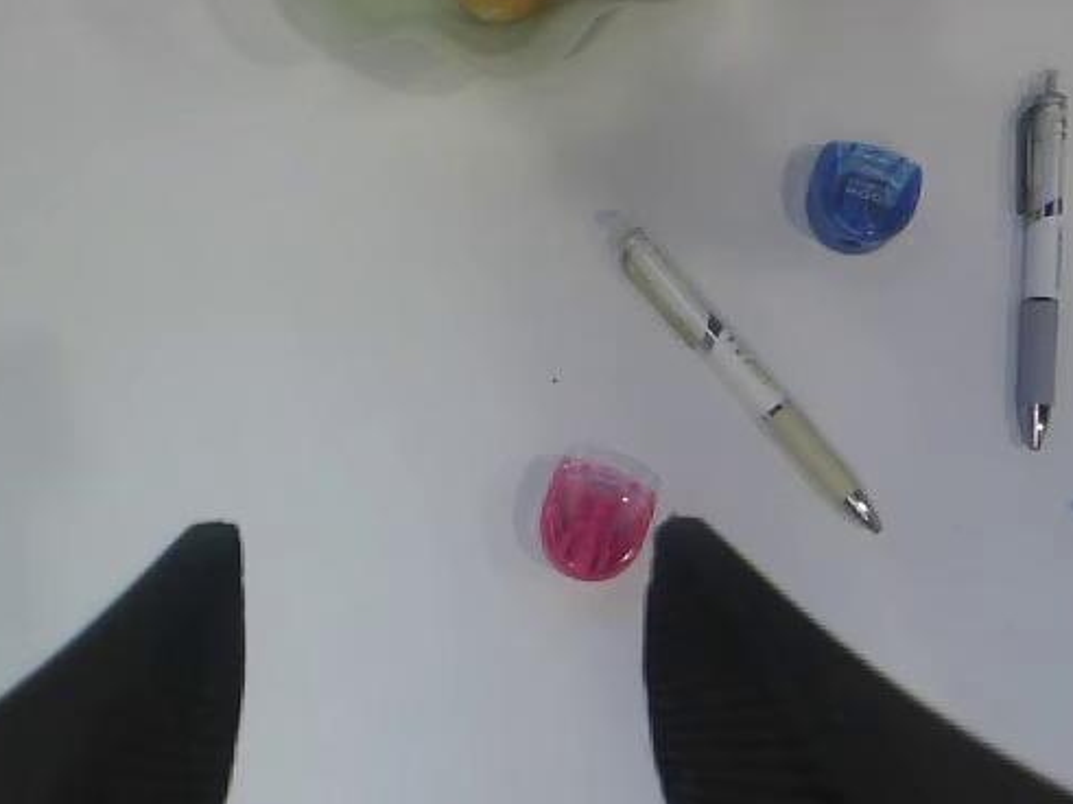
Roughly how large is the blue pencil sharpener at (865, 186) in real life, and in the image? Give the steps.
Actual span ≈ 4.0 cm
Opposite edges: (844, 251), (878, 147)
Span in pixels = √((878 - 844)² + (251 - 147)²) = 109 px
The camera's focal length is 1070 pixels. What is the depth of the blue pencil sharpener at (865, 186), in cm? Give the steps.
Distance = focal length · actual span / span in pixels = 1070 · 4.0 / 109 = 39.3 cm
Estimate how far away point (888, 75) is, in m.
0.43
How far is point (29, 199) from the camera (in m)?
0.43
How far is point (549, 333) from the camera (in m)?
0.41
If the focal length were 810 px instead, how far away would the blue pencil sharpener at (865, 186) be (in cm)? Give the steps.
Distance = focal length · actual span / span in pixels = 810 · 4.0 / 109 = 29.7 cm
